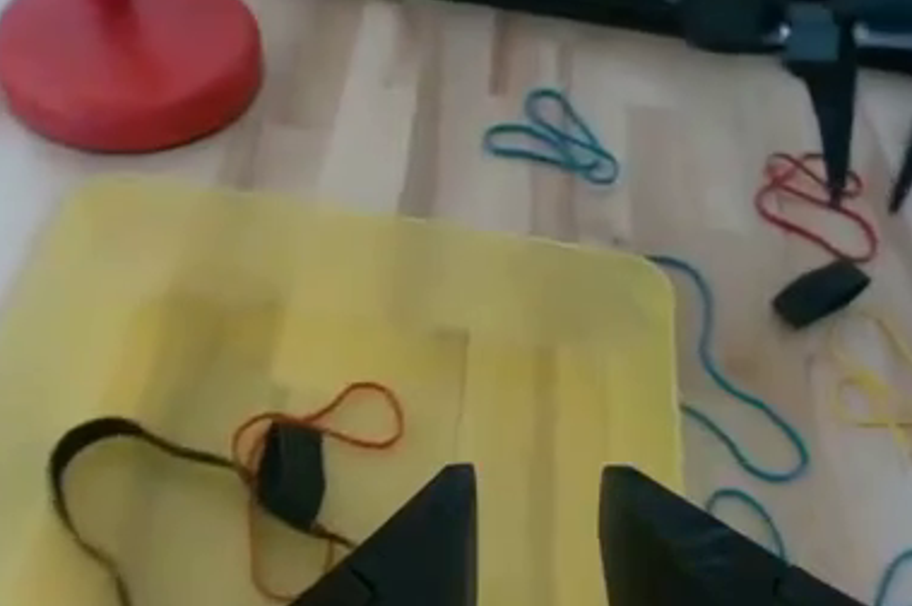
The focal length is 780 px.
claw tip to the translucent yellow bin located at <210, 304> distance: 29.8cm
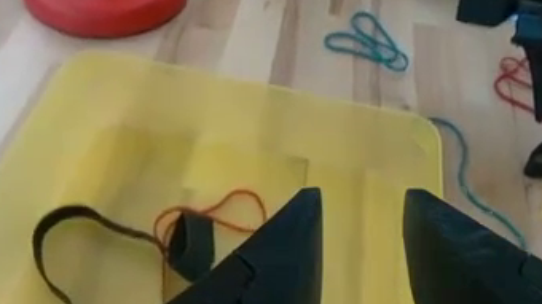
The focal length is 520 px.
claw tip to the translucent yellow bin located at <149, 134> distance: 30.8cm
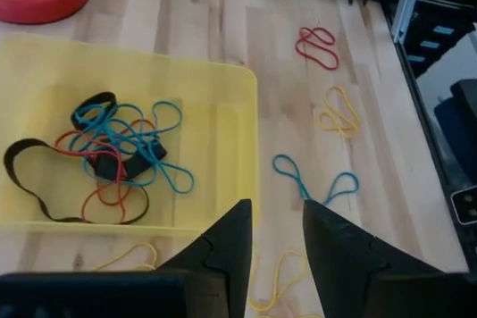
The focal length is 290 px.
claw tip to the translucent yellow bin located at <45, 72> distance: 34.0cm
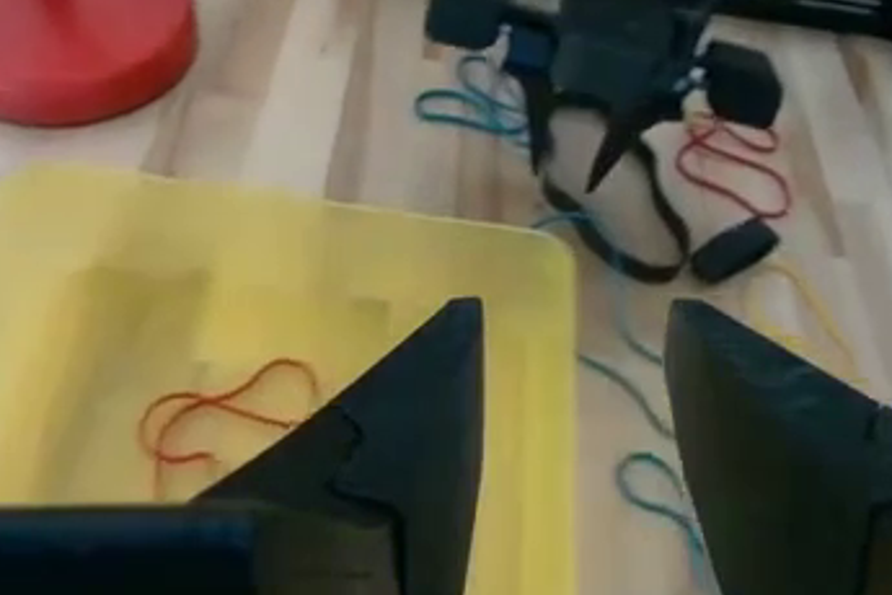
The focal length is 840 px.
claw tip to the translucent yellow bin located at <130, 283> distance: 35.4cm
